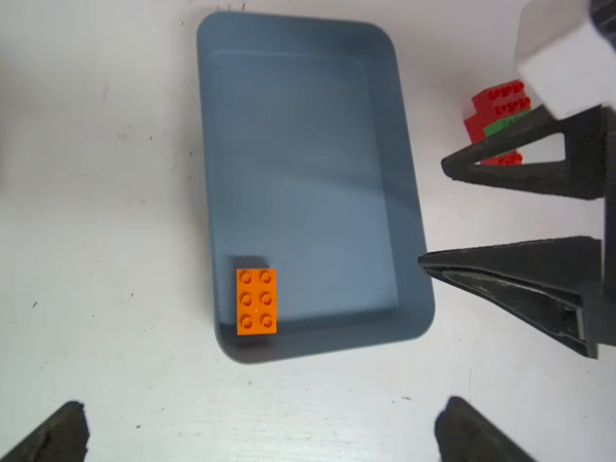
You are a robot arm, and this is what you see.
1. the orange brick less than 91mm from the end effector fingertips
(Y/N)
N
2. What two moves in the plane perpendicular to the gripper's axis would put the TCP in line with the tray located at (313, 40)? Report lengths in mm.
45mm right and 73mm up
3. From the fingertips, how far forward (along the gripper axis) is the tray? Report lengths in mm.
309mm
